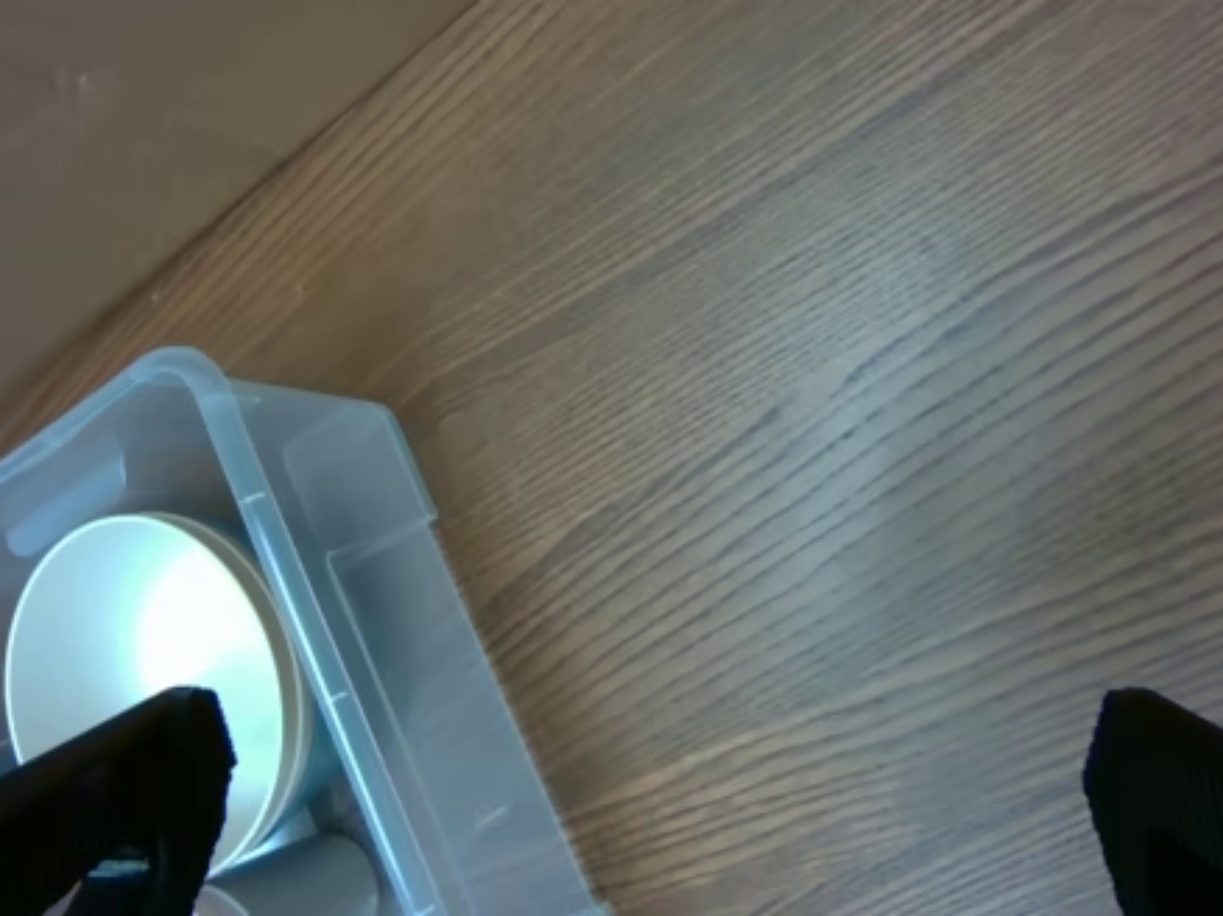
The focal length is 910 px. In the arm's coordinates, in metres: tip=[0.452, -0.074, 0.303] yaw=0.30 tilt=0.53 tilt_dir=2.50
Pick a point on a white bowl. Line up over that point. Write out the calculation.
White bowl: pixel (146, 618)
Where the gripper would land: (883, 488)
Error right in the picture ≈ -0.343 m
Error up in the picture ≈ -0.071 m
Picture right, in the arm's axes = (cos(yaw), sin(yaw)) = (cos(0.30), sin(0.30)) = (0.955, 0.296)
Picture up, in the arm's axes = (-sin(yaw), cos(yaw)) = (-0.296, 0.955)
Move = error right × picture right + error up × picture up = -0.343 × (0.955, 0.296) + (-0.071) × (-0.296, 0.955) = (-0.307, -0.169) m
Target = tip + move = (0.452, -0.074) + (-0.307, -0.169) = (0.145, -0.243) m
Distance to move = √((-0.307)² + (-0.169)²) = 0.350 m
Lined up already (within 0.02 m)? 0.350 ≥ 0.02, so no
